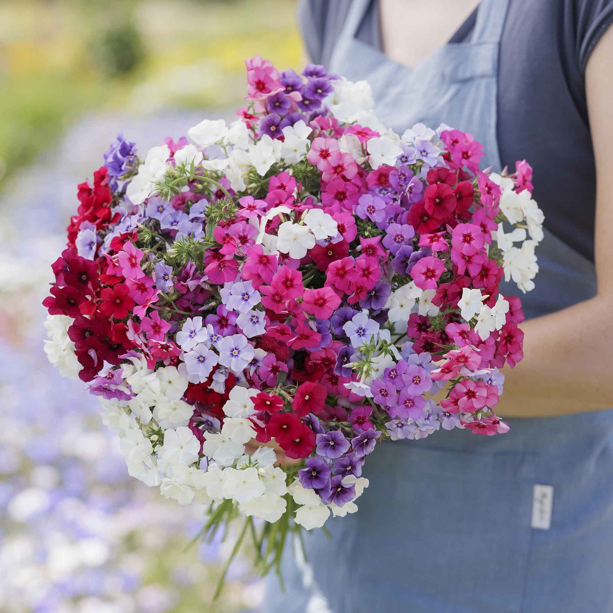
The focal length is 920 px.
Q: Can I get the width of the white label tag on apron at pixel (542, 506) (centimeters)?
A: roughly 1.8 centimeters
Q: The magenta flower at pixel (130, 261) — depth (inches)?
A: roughly 24.0 inches
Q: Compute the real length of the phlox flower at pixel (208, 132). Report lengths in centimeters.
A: roughly 2.8 centimeters
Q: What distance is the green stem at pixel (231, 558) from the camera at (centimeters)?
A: roughly 80.3 centimeters
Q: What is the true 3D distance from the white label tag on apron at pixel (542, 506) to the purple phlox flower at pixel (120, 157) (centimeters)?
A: roughly 47.0 centimeters
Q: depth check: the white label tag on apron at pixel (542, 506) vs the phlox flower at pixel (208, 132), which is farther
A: the white label tag on apron
